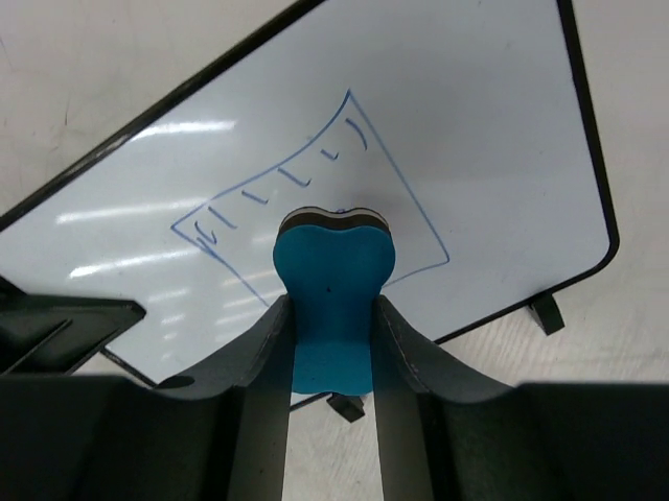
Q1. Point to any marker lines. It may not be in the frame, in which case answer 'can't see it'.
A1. [401, 177]

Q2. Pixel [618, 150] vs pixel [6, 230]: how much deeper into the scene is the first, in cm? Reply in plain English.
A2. Close to 7.4 cm.

